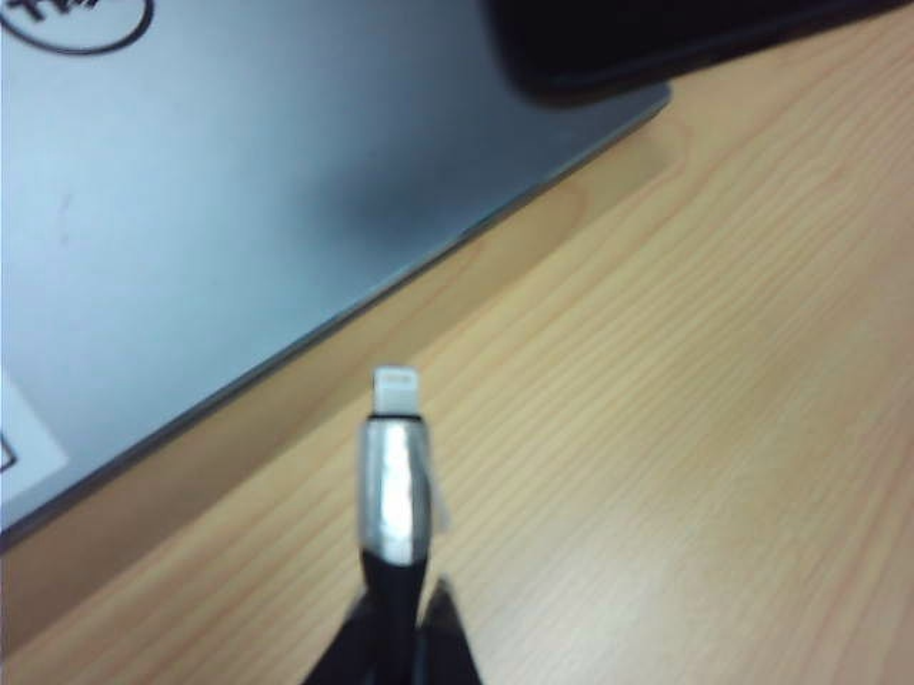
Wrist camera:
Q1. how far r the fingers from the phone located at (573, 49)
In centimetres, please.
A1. 8.9

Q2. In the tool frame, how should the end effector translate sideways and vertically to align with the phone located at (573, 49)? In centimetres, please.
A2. 2.5 to the right, then 7.0 up

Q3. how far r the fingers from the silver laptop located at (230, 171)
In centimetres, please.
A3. 12.5

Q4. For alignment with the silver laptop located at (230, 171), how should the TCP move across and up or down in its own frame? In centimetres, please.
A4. 5.5 to the left, then 3.6 up

